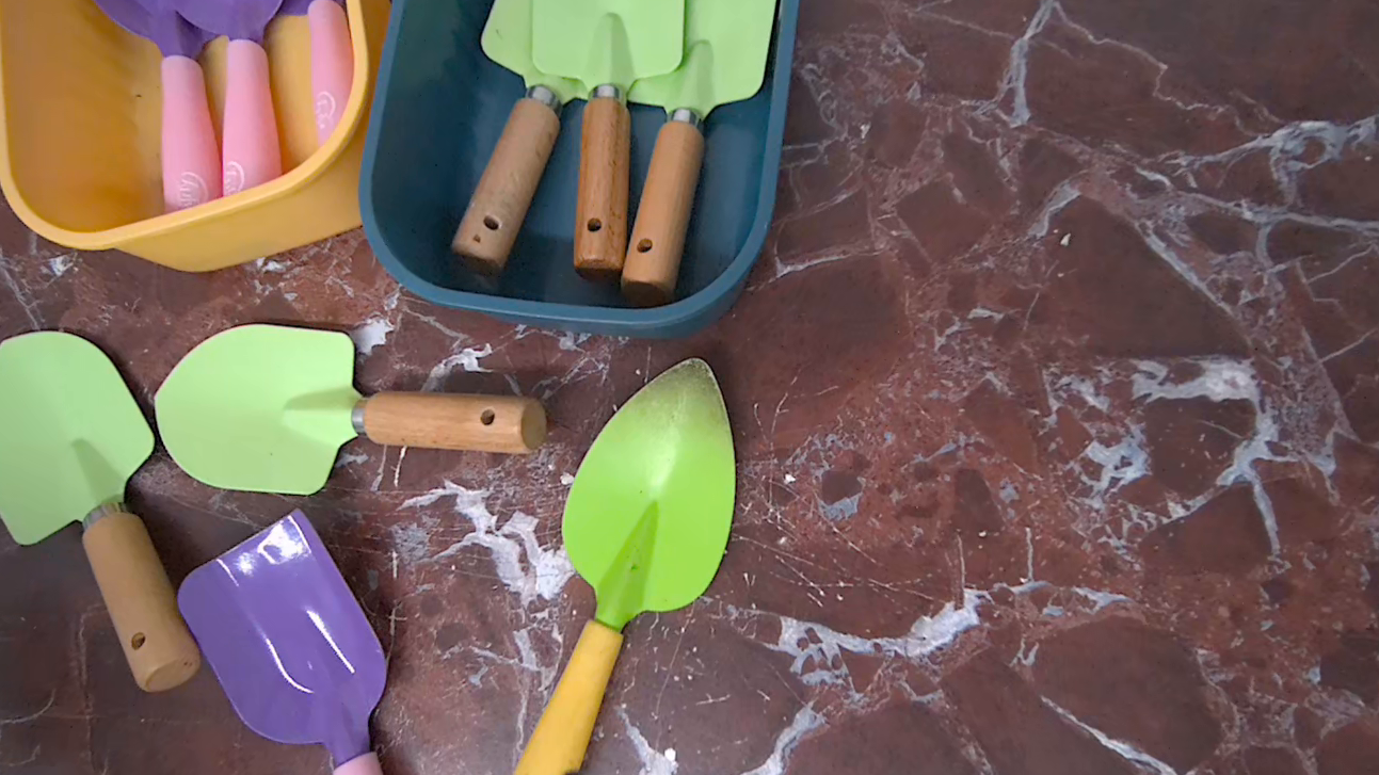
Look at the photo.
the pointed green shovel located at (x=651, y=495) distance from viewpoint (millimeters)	319
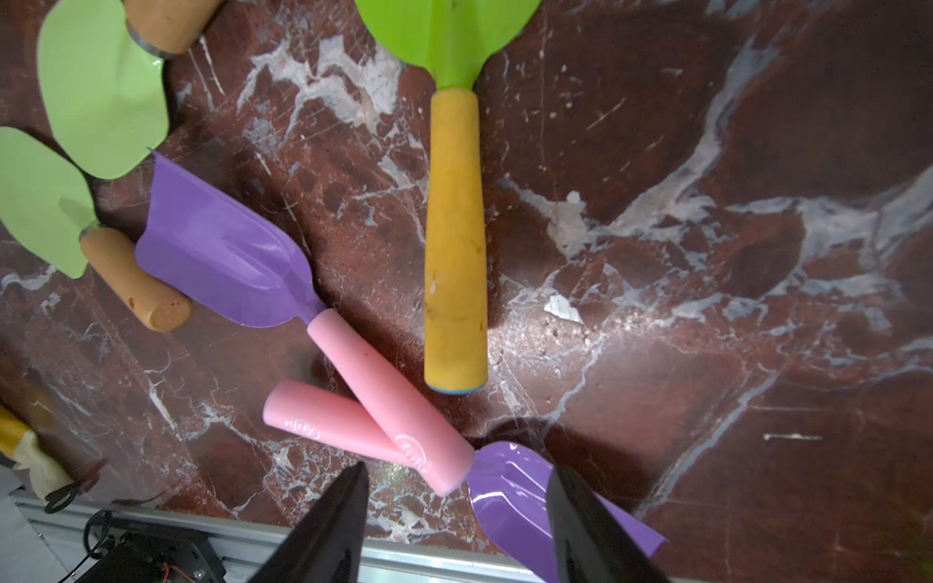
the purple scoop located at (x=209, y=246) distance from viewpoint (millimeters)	167
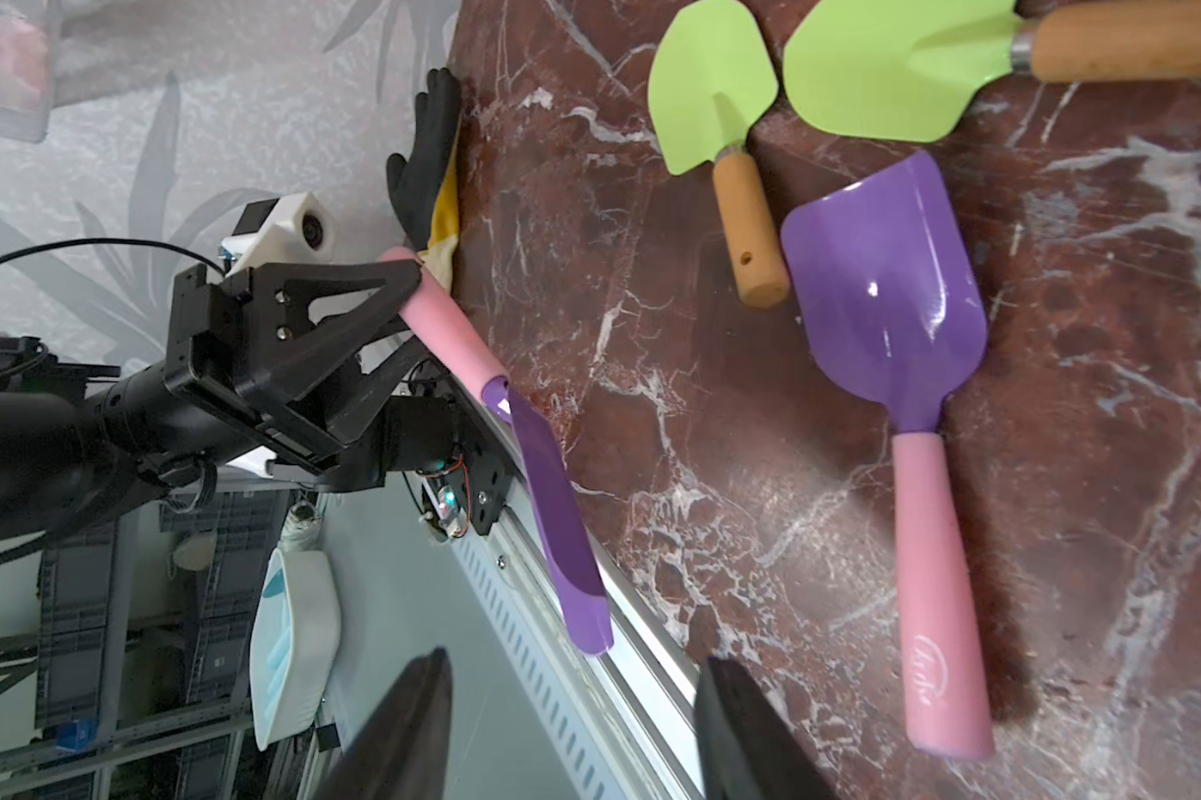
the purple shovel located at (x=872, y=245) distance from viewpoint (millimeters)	241
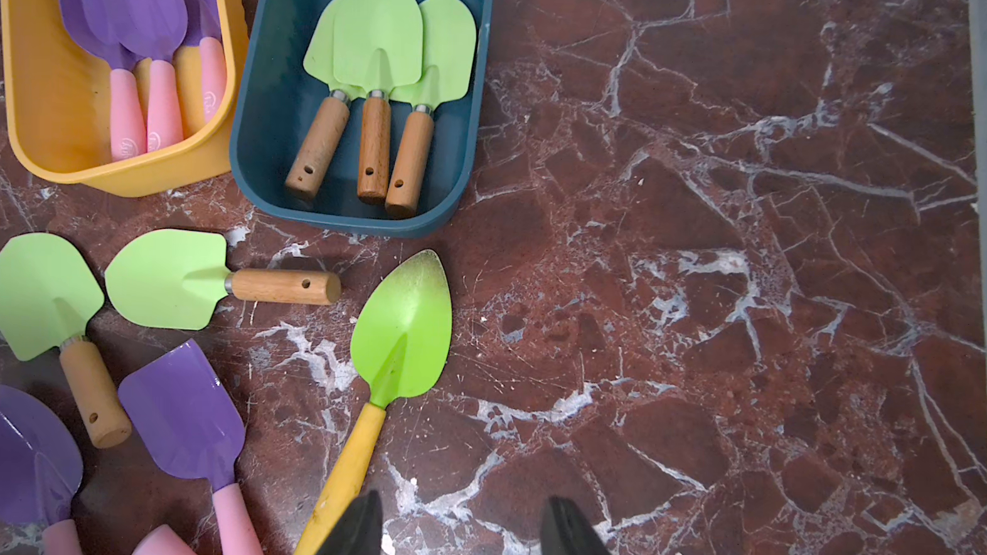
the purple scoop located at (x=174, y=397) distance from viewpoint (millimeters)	309
